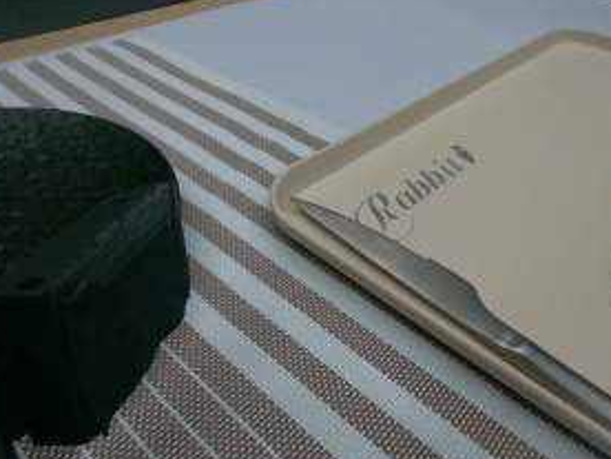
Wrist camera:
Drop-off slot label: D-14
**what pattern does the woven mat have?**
brown and white stripes

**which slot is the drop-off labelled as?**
D-14

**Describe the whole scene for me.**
A metal knife lies along the edge of a beige tray printed with the word Rabbit. The tray sits on a striped woven mat over a pale surface. A dark, blocky object, possibly part of the gripper, fills the left edge of the view.

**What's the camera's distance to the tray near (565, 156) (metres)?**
~0.274 m

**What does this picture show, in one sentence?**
A metal knife resting on a beige tray, on top of a striped placemat, with a dark object at the left edge.

